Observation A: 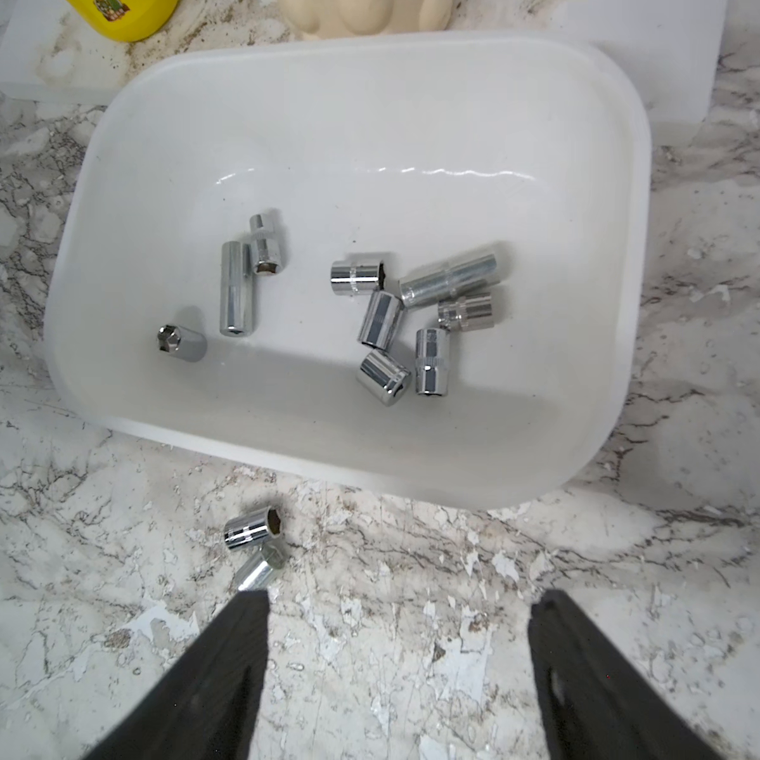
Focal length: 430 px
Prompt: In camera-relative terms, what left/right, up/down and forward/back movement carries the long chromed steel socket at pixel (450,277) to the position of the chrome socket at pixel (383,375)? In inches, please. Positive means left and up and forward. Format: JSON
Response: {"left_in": 1.3, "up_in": -1.7, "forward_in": 0.0}

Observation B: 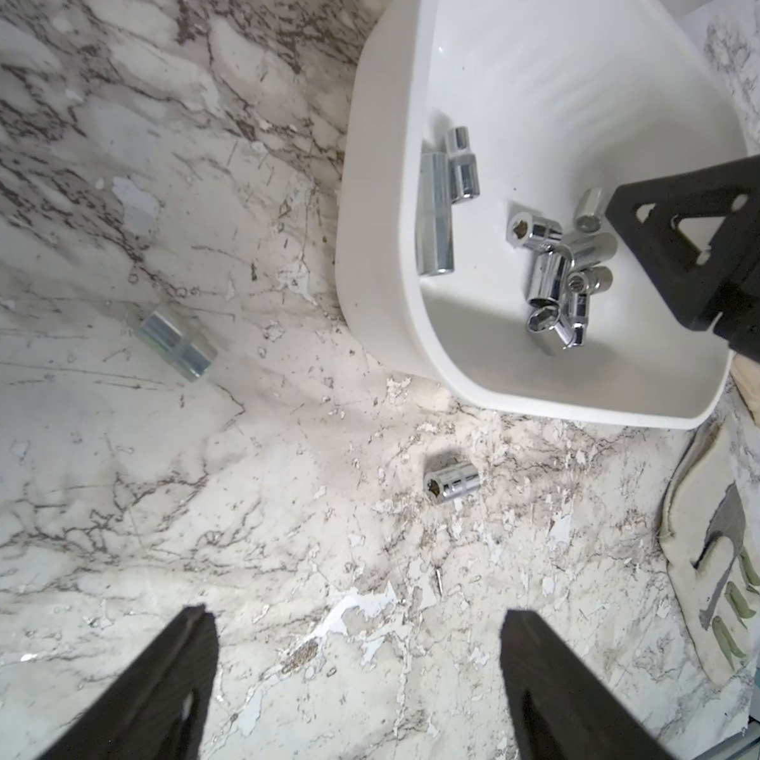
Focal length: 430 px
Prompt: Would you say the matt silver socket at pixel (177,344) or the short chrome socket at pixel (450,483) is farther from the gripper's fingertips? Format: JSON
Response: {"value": "short chrome socket"}

